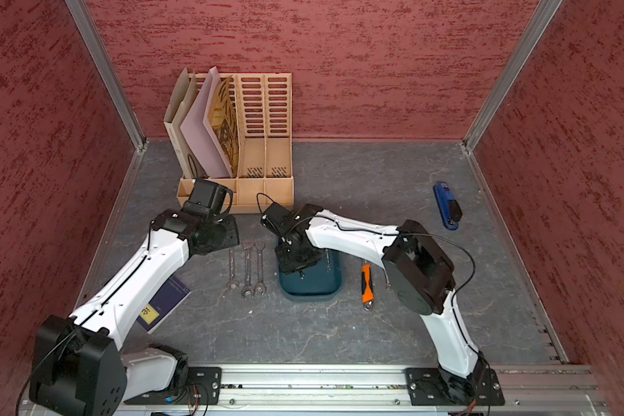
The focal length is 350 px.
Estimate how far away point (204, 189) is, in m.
0.65
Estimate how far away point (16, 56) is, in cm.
70.4
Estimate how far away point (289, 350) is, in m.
0.81
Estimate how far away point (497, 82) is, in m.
1.07
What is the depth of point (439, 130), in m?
1.24
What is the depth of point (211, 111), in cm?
91.4
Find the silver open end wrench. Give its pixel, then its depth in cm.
(260, 286), 89.7 cm
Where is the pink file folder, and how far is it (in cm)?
(200, 138), 93.4 cm
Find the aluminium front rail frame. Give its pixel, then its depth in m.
(257, 401), 0.746 m
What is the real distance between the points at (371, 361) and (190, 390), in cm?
40.6
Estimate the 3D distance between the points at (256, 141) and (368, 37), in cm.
50.7
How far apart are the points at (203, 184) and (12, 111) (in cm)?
42.4
